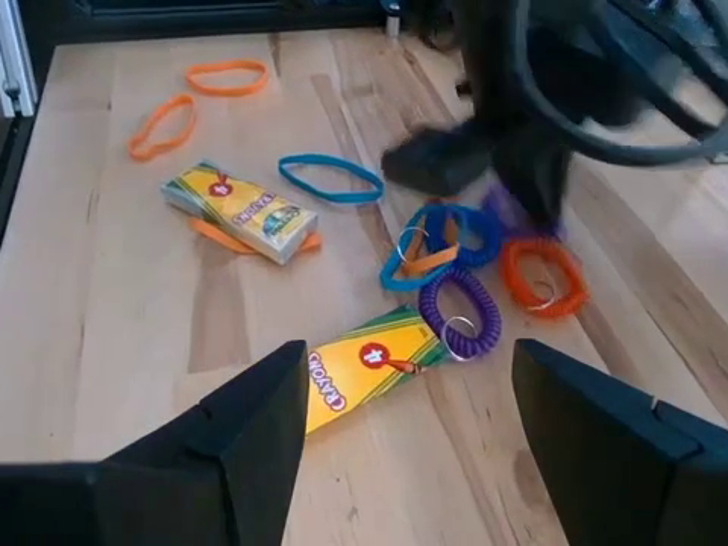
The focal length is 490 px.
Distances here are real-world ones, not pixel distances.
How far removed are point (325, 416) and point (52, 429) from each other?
0.125m

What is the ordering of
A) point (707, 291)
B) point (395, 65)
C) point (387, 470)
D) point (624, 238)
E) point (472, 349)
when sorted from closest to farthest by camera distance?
point (387, 470) < point (472, 349) < point (707, 291) < point (624, 238) < point (395, 65)

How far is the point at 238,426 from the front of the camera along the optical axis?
66 millimetres

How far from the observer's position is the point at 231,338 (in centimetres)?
26.0

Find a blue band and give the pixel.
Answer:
(331, 179)

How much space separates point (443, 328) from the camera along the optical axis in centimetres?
25.9

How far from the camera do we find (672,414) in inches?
2.72

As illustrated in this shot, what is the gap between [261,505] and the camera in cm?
7.3

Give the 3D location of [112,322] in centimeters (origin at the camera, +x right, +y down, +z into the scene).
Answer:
(-13.3, 2.6, 26.2)

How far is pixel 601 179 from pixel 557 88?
5.81 inches

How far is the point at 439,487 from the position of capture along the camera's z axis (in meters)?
0.217

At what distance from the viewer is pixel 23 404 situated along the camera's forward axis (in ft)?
0.762

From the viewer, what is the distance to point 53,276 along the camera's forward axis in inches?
11.00

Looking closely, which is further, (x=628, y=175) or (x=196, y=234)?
(x=628, y=175)

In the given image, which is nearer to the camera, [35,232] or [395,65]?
[35,232]

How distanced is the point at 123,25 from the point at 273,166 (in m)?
0.232

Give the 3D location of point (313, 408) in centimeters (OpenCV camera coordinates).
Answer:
(-2.3, 6.2, 22.5)

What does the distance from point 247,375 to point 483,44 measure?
21.7 centimetres
